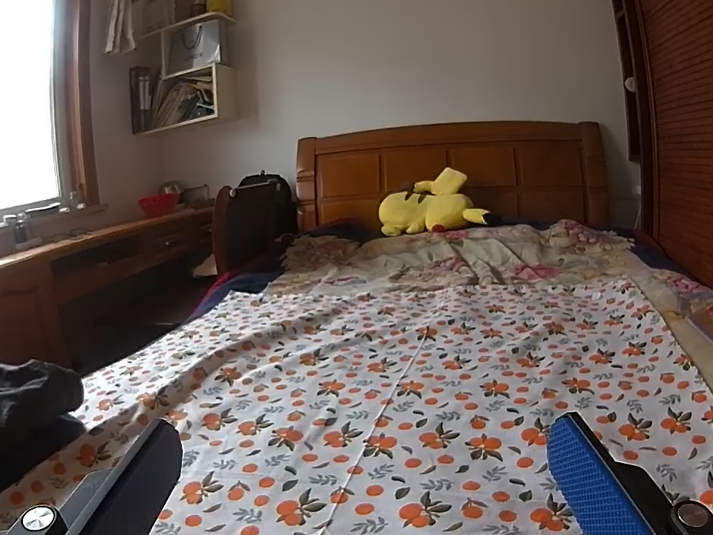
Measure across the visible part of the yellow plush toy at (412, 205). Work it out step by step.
True size ≈ 37.3 cm
Opposite edges: (379, 211), (465, 196)
Size in the image = √((465 - 379)² + (211 - 196)²) = 87 px
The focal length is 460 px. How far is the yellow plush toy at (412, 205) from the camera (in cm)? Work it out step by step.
Distance from the camera = focal length × true size / size in the image = 460 × 37.3 / 87 = 197.2 cm
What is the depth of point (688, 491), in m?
0.369
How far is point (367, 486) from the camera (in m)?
0.486
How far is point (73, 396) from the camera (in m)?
0.625
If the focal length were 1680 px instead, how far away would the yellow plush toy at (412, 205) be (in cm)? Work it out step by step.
Distance from the camera = focal length × true size / size in the image = 1680 × 37.3 / 87 = 720.3 cm
